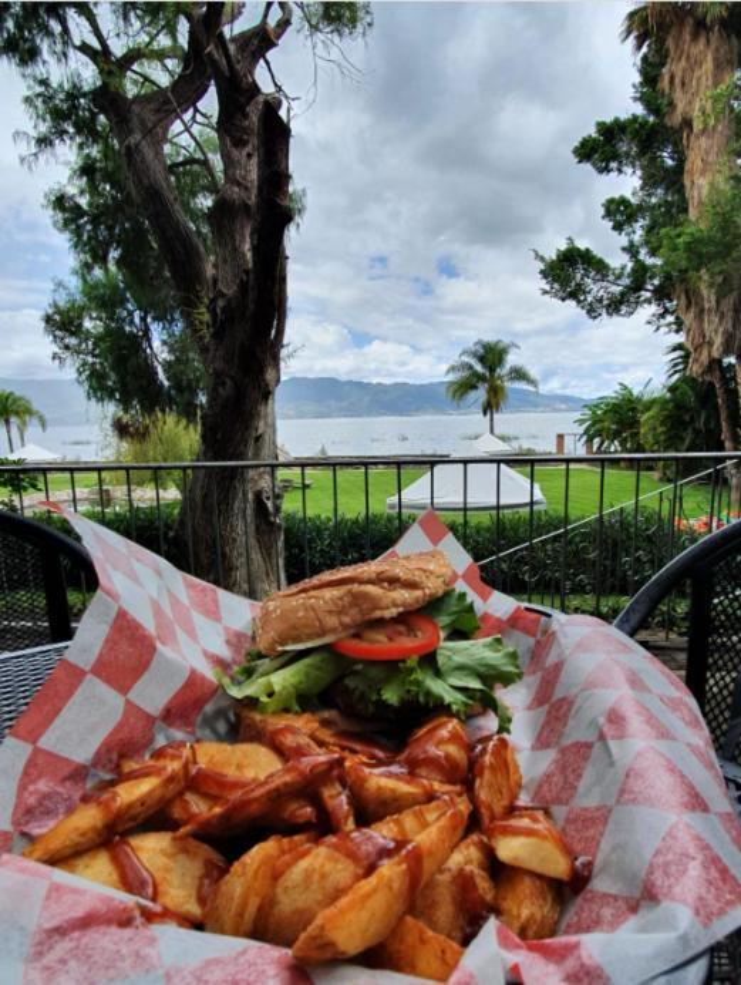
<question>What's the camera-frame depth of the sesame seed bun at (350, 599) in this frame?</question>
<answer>roughly 38.4 centimetres</answer>
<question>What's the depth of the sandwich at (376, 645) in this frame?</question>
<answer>roughly 38.1 centimetres</answer>
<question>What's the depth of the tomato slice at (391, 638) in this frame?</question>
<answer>roughly 39.4 centimetres</answer>
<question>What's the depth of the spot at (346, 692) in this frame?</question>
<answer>roughly 38.4 centimetres</answer>
